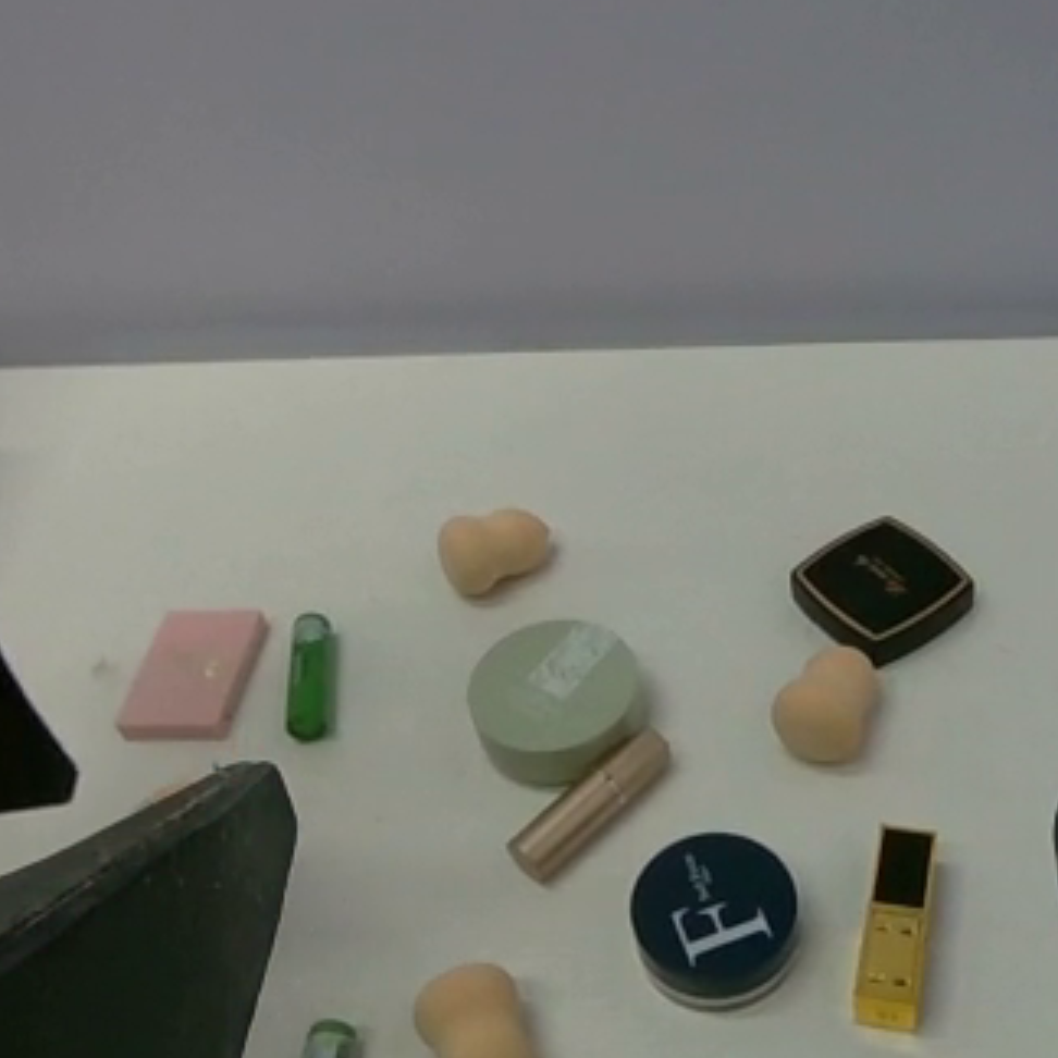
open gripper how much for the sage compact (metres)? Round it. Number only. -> 0.08
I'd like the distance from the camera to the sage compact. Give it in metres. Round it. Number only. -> 0.56
